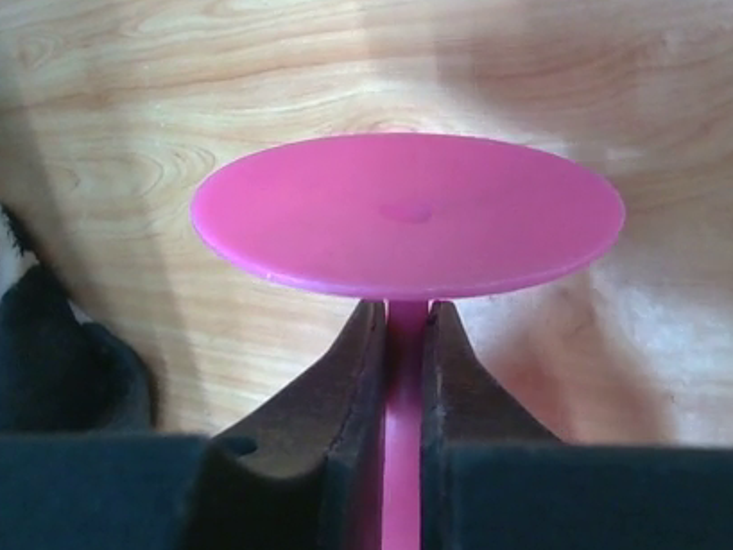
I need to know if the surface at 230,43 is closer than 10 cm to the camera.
No.
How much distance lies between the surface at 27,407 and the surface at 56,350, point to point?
27 mm or so.
